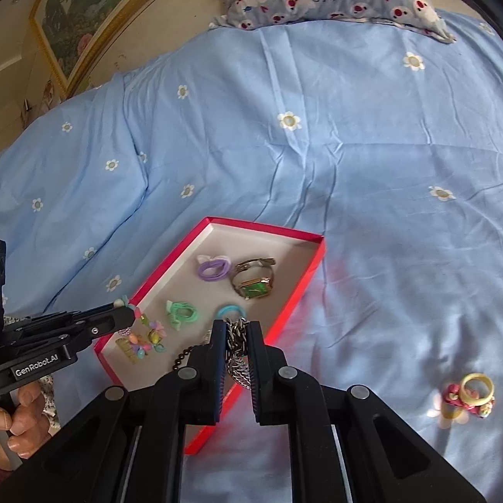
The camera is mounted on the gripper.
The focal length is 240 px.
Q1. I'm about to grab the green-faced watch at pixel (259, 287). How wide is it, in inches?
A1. around 2.1 in

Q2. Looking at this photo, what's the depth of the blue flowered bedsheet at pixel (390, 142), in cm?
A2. around 32.8 cm

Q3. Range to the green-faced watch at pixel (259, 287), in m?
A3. around 0.274 m

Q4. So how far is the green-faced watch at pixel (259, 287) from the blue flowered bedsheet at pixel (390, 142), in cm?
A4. around 37.1 cm

